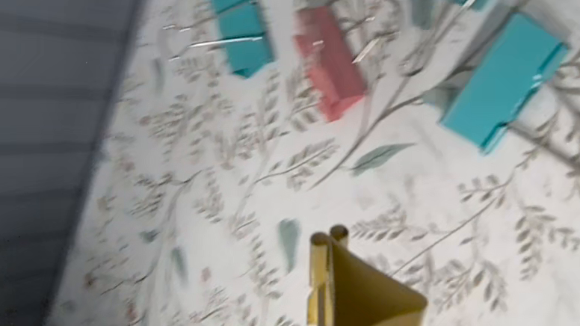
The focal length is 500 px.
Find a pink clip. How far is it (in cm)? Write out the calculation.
Pixel: (333, 74)
Edge pixels: (308, 8), (347, 108)
Apparent span = √((347 − 308)² + (108 − 8)²) = 107 px
True span ≈ 5.2 cm
Depth = focal length × true span ÷ apparent span = 500 × 5.2 ÷ 107 = 24.3 cm
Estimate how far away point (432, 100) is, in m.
0.235
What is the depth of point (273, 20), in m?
0.297
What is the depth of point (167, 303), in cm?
39.5
